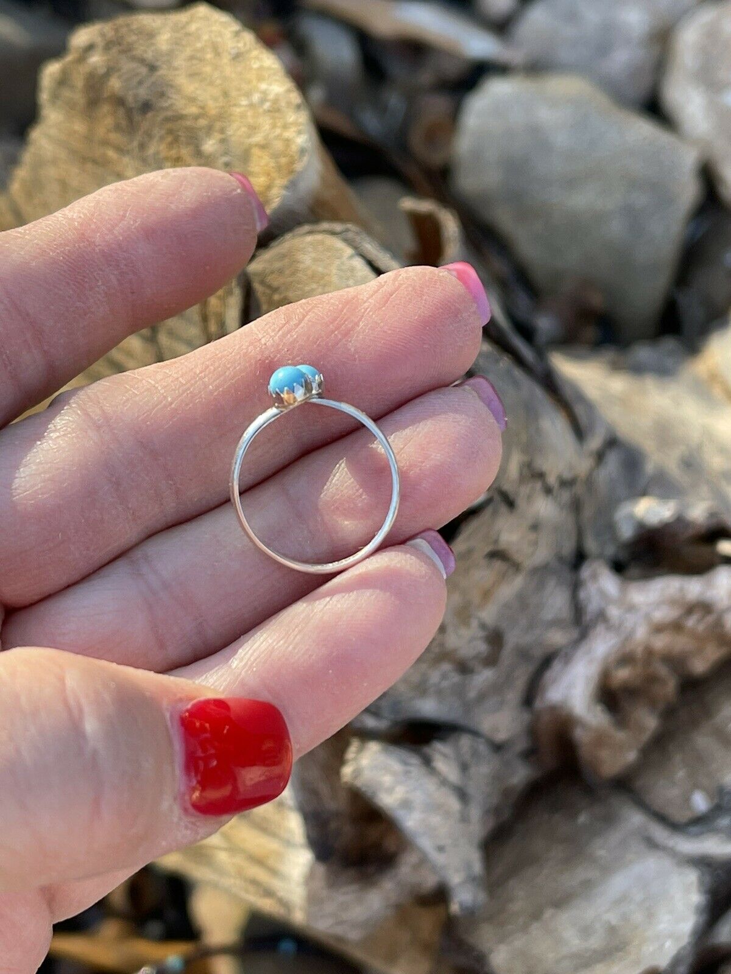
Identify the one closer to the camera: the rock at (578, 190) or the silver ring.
silver ring
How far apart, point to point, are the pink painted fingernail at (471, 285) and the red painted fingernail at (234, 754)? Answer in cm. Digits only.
6
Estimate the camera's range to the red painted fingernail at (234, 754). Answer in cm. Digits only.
14
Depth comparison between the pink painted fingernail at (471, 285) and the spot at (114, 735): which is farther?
pink painted fingernail at (471, 285)
